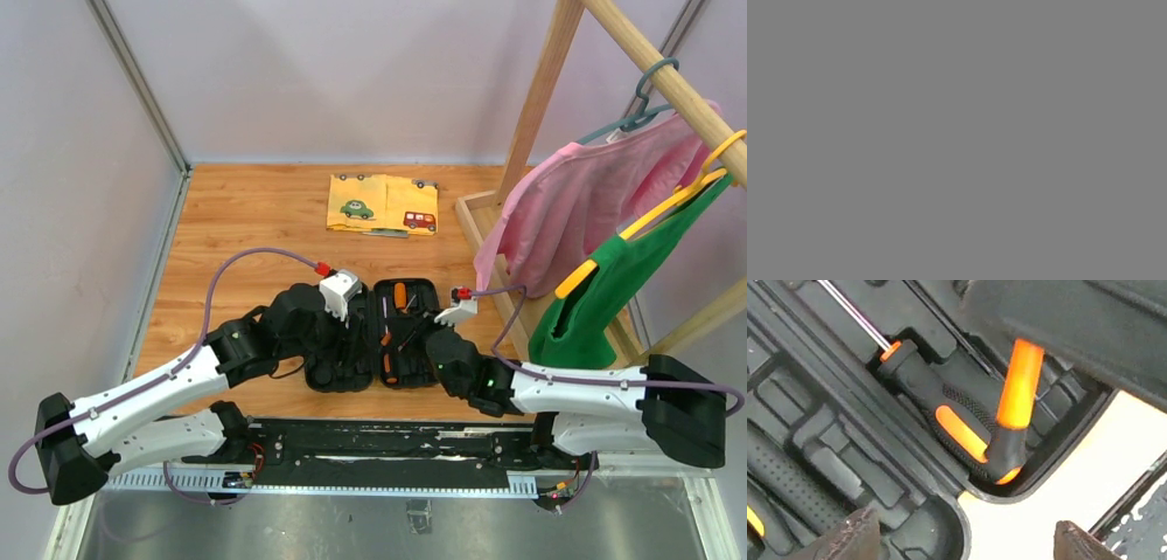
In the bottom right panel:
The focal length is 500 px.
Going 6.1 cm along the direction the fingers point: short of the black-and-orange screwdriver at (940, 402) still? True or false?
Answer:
true
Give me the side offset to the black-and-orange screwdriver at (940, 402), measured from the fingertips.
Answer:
1.6 cm to the left
